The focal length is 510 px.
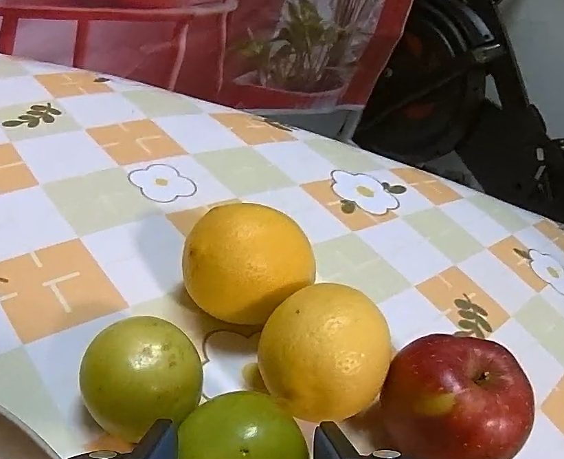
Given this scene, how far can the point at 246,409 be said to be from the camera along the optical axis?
6.46 inches

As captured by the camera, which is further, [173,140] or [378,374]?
[173,140]

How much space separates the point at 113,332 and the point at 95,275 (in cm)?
7.7

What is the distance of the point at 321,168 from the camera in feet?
1.33

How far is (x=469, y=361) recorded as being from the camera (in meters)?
0.20

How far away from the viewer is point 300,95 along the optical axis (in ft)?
3.88

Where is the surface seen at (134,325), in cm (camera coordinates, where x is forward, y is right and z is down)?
(18.0, -5.4, 3.4)

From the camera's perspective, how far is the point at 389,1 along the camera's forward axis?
3.717ft

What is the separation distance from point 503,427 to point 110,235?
0.22 m

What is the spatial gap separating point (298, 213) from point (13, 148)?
0.647 ft

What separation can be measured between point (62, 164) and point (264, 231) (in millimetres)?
162

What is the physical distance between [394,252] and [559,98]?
126.1 centimetres

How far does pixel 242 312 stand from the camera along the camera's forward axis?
0.734 feet

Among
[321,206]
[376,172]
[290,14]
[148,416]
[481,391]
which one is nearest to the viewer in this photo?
[148,416]

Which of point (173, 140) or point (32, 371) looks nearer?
point (32, 371)

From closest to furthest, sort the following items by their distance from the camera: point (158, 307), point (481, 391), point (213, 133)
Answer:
point (481, 391) → point (158, 307) → point (213, 133)

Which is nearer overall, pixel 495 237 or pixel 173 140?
pixel 173 140

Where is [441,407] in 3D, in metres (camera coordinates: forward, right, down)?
(0.185, 0.063, 0.067)

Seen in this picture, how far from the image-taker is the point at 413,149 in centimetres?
139.2

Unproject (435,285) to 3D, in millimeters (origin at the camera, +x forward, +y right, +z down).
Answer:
(330, 102, 35)

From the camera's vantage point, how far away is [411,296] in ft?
1.02

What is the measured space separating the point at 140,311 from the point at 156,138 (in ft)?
0.55

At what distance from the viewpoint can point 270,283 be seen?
8.70 inches
